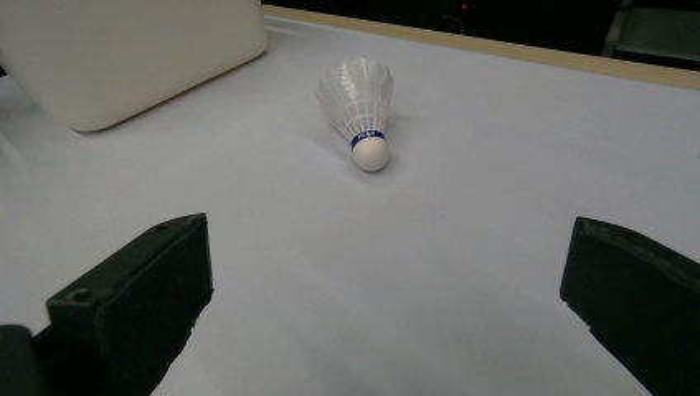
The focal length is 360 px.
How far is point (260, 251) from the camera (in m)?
0.212
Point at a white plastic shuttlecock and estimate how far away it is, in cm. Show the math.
Pixel: (355, 86)
Edge pixels: (351, 153), (356, 57)
Size in the image = sqrt((356 - 351)**2 + (153 - 57)**2) = 96 px
Real size ~ 7.2 cm
Distance = focal length * real size / size in the image = 360 * 7.2 / 96 = 27.0 cm
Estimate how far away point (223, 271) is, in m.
0.204
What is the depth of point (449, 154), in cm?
26.1
